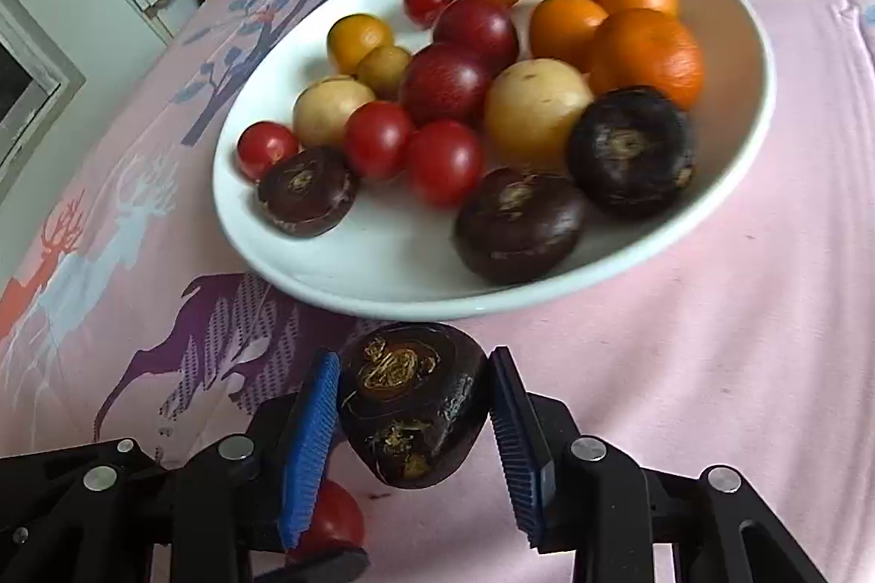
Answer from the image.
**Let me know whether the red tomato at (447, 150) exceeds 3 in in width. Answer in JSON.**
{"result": false}

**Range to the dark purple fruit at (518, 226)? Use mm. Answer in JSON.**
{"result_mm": 131}

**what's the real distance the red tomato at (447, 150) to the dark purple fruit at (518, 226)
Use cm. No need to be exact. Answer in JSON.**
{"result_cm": 4}

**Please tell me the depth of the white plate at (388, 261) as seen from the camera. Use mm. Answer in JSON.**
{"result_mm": 172}

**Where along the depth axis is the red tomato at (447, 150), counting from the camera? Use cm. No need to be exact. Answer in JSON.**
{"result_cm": 16}

